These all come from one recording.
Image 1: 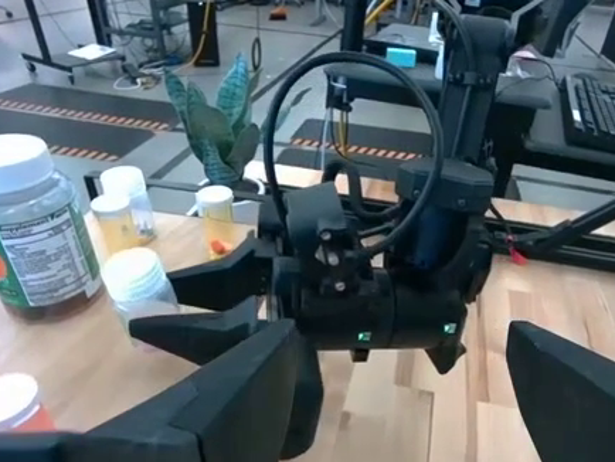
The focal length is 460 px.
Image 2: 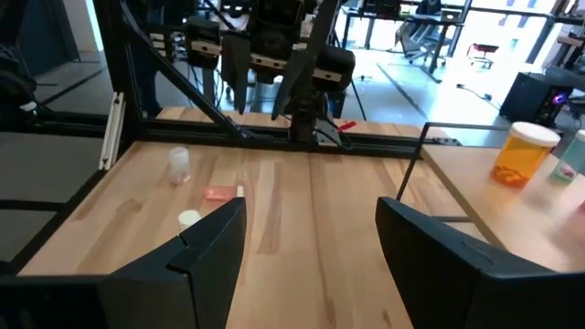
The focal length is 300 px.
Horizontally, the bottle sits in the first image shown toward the left.
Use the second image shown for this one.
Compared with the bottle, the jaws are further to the left in the image.
